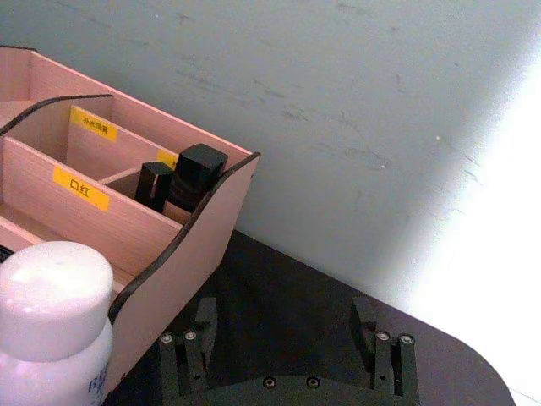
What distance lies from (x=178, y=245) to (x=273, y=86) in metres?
0.242

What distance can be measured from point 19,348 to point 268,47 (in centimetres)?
35.2

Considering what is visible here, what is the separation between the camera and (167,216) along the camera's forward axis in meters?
0.254

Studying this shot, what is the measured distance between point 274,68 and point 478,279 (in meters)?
0.345

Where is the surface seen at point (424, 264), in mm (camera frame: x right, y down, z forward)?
(192, 75, 406)

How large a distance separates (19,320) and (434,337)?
0.419 m

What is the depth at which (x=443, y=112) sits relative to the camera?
345 millimetres

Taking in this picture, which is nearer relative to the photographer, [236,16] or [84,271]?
[84,271]

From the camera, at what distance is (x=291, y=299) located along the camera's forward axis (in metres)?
0.365

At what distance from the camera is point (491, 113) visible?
0.333 m

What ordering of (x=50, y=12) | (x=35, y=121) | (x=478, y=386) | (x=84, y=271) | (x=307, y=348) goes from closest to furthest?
(x=84, y=271), (x=35, y=121), (x=307, y=348), (x=478, y=386), (x=50, y=12)

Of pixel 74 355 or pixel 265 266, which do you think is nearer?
pixel 74 355

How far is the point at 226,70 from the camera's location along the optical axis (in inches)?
15.44

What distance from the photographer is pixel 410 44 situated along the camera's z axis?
1.086 feet

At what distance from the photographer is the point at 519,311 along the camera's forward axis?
39.4 centimetres

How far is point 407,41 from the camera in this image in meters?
0.331

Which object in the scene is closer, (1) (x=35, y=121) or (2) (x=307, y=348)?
(1) (x=35, y=121)

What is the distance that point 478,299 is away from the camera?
0.402m

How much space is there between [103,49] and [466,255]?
0.517 meters

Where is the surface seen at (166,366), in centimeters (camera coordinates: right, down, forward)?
(-3.8, 6.1, 12.4)

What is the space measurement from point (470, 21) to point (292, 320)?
335 millimetres

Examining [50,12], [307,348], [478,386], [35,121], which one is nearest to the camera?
[35,121]

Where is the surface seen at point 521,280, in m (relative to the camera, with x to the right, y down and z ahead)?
(0.293, 0.089, 0.381)
